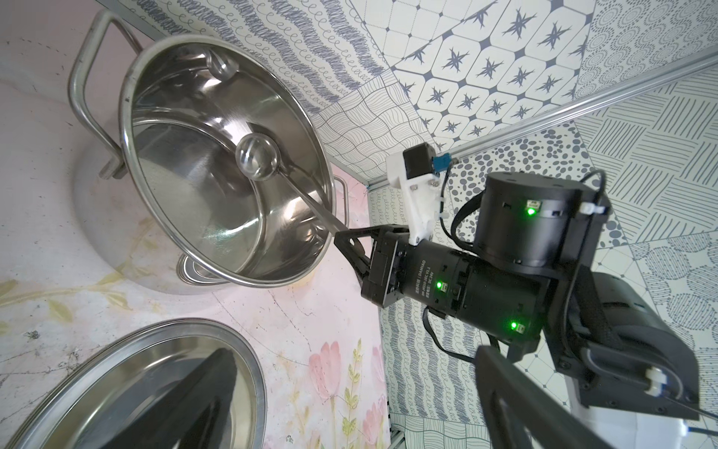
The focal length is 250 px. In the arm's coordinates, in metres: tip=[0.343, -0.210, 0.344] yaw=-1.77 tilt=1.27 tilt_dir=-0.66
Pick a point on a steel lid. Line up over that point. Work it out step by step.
Steel lid: pixel (128, 376)
Spot straight below the gripper: (90, 378)
Gap right in the picture ≈ 0.030 m
Gap up in the picture ≈ 0.002 m
Picture right, in the arm's axes = (cos(yaw), sin(yaw)) = (cos(-1.77), sin(-1.77)) = (-0.198, -0.980)
Picture up, in the arm's axes = (-sin(yaw), cos(yaw)) = (0.980, -0.198)
Move = gap right * picture right + gap up * picture up = 0.030 * (-0.198, -0.980) + 0.002 * (0.980, -0.198) = (-0.004, -0.030) m
Goal = tip + move = (0.343, -0.210) + (-0.004, -0.030) = (0.339, -0.240) m
Distance to move = sqrt((-0.004)^2 + (-0.030)^2) = 0.030 m
Lined up before the move (within 0.02 m)? 0.030 >= 0.02, so no
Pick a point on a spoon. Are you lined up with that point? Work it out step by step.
Spoon: pixel (258, 150)
Spot straight below the gripper: (90, 378)
Gap right in the picture ≈ 0.069 m
Gap up in the picture ≈ 0.314 m
Picture right, in the arm's axes = (cos(yaw), sin(yaw)) = (cos(-1.77), sin(-1.77)) = (-0.198, -0.980)
Picture up, in the arm's axes = (-sin(yaw), cos(yaw)) = (0.980, -0.198)
Move = gap right * picture right + gap up * picture up = 0.069 * (-0.198, -0.980) + 0.314 * (0.980, -0.198) = (0.294, -0.130) m
Goal = tip + move = (0.343, -0.210) + (0.294, -0.130) = (0.637, -0.340) m
Distance to move = sqrt(0.294^2 + (-0.130)^2) = 0.321 m
Lined up (within 0.02 m)? 0.321 >= 0.02, so no
